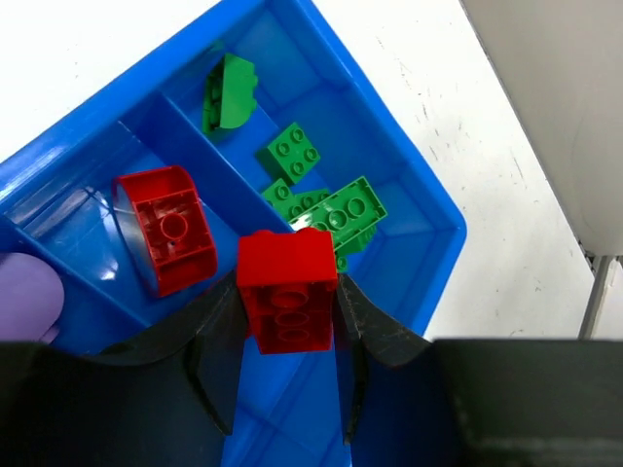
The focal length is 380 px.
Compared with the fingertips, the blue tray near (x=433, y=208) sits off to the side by 9.1 centimeters right.
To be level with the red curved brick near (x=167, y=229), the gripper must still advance 3.8 centimeters.
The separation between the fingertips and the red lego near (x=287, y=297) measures 1.7 centimeters.
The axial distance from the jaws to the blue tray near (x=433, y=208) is 9.6 centimeters.
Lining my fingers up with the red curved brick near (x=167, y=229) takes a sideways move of 6.1 centimeters left.
